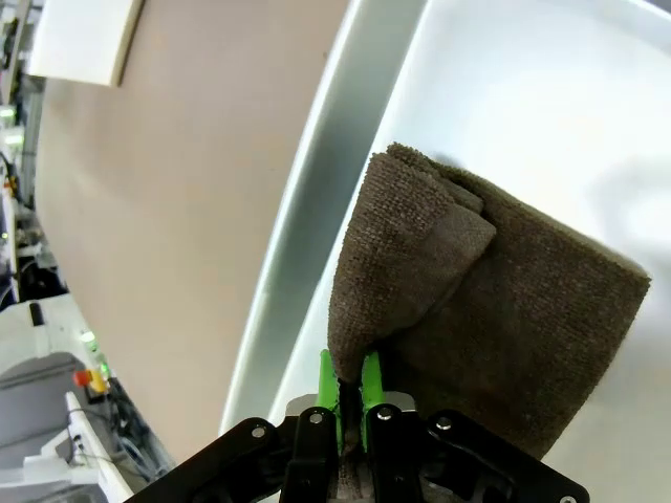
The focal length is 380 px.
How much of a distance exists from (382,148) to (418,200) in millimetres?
46

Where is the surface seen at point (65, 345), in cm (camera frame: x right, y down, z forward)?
(-53.9, 17.1, 61.9)

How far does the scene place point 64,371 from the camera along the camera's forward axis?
9.098 feet

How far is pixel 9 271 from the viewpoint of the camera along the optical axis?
65.03 inches

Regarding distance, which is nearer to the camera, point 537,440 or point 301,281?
point 537,440

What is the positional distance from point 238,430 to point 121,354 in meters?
0.355

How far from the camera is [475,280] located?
12.6 centimetres

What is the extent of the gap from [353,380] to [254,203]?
0.117 metres

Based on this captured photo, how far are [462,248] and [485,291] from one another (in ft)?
0.062

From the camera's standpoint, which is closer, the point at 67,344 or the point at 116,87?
the point at 116,87

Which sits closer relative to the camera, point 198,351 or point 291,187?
point 291,187

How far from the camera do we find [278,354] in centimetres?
19.2

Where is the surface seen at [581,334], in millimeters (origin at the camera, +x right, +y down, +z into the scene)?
(79, 24, 104)

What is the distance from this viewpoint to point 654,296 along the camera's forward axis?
0.317ft

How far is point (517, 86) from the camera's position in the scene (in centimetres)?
11.7

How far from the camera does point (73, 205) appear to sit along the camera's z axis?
0.427m

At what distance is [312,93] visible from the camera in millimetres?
171

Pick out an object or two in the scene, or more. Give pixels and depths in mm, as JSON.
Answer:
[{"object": "cloth", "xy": [493, 304], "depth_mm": 123}]
